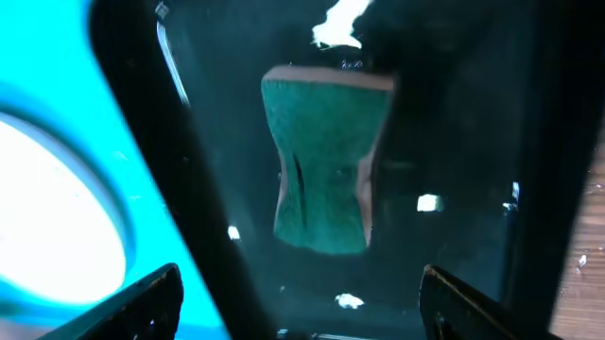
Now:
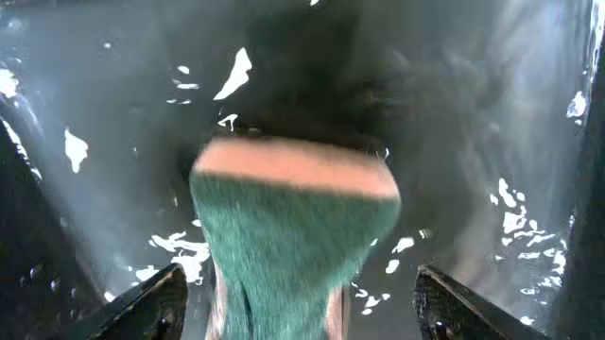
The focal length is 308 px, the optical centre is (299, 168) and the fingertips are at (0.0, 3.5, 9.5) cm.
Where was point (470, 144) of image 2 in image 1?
[457, 81]
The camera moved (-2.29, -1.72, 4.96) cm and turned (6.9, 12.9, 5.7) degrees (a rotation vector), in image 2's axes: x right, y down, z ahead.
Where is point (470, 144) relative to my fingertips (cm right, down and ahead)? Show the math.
Match in image 1: (457, 81)
Lens distortion: small
Corrected for the turn = (457, 81) rotated by (-6.9, -12.9, -5.7) degrees = (368, 115)
Disparity in x = 368 − 470 = -102 px
Pixels from centre = 368 − 299 = 69 px
Depth = (focal length × move right − pixels from centre × move ahead) / disparity = (308 × (-2.29) − 69 × 4.96) / (-102) = (-705.32 − 342.24) / (-102) = -1047.56 / (-102) = 10.3 cm
Right of the camera = (x − centre x) × depth / focal length = (470 − 299) × 10.3 / 308 = 5.7 cm
Down from the camera = (y − centre y) × depth / focal length = (144 − 168) × 10.3 / 308 = -0.8 cm
From the fingertips = (right, down, depth) − fingertips = (5.7, -0.8, 10.3) − (0.0, 3.5, 9.5) = (5.7, -4.3, 0.8) cm
If I closed now, would that point be between the fingertips? no
